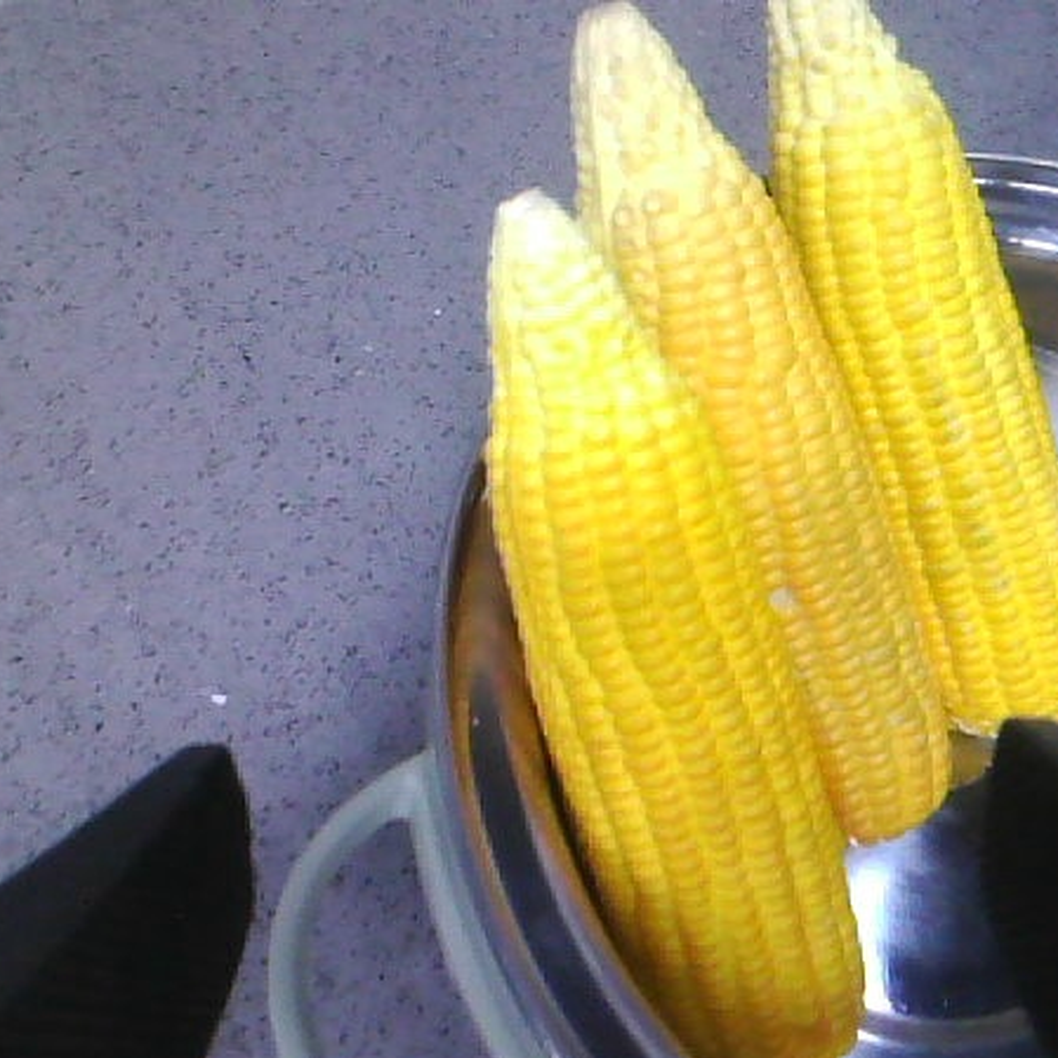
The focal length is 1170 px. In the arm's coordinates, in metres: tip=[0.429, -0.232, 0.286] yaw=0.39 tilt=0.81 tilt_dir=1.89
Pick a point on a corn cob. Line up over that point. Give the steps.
Corn cob: at (873, 187)
Where the gripper would land: (558, 906)
Gap right in the picture ≈ 0.055 m
Gap up in the picture ≈ 0.132 m
Picture right, in the arm's axes = (cos(yaw), sin(yaw)) = (cos(0.39), sin(0.39)) = (0.925, 0.380)
Picture up, in the arm's axes = (-sin(yaw), cos(yaw)) = (-0.380, 0.925)
Move = gap right × picture right + gap up × picture up = 0.055 × (0.925, 0.380) + 0.132 × (-0.380, 0.925) = (0.001, 0.143) m
Goal = tip + move = (0.429, -0.232) + (0.001, 0.143) = (0.430, -0.089) m
Length of the move = √(0.001² + 0.143²) = 0.143 m
Lined up to begin with (within 0.02 m)? 0.143 ≥ 0.02, so no
